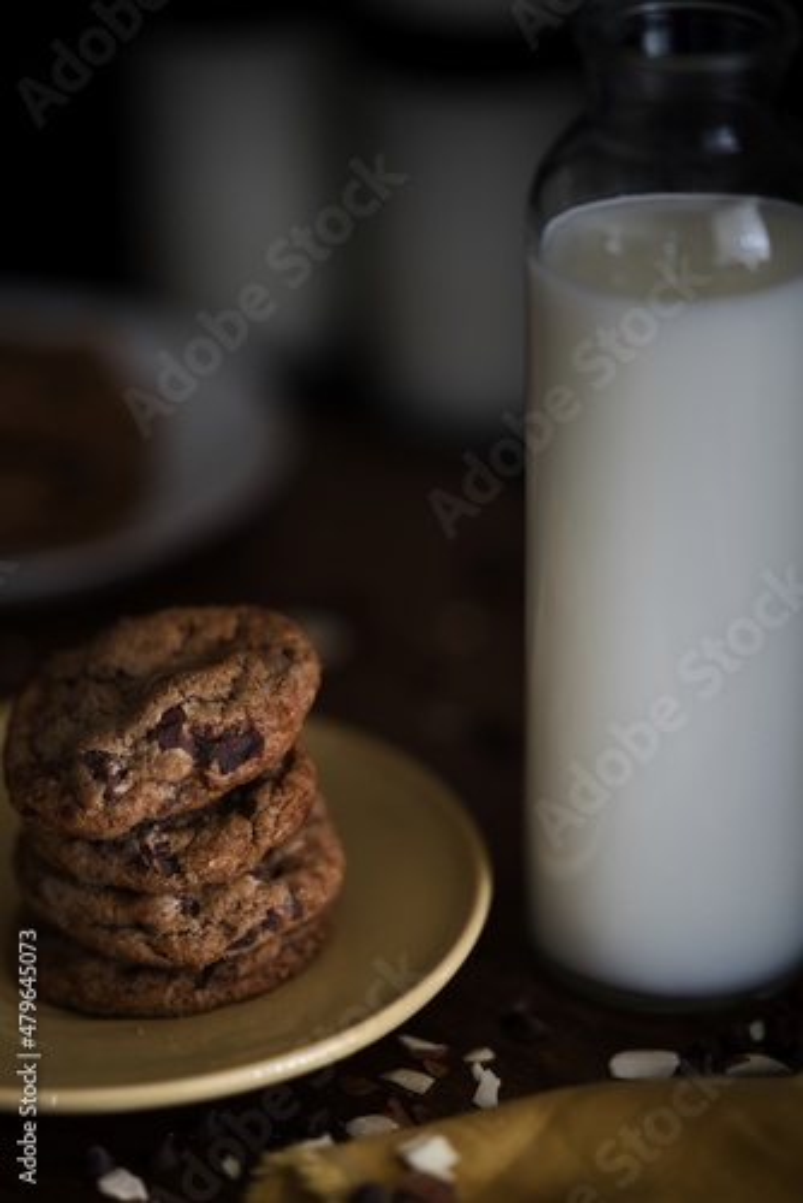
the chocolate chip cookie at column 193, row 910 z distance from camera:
749 mm
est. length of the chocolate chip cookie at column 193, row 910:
72 mm
